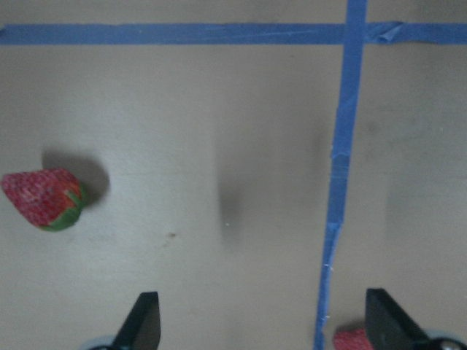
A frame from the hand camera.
Query: Check whether the strawberry located at 47,196 sits less than 10 in away from the jaw tips. (yes/no)
Result: yes
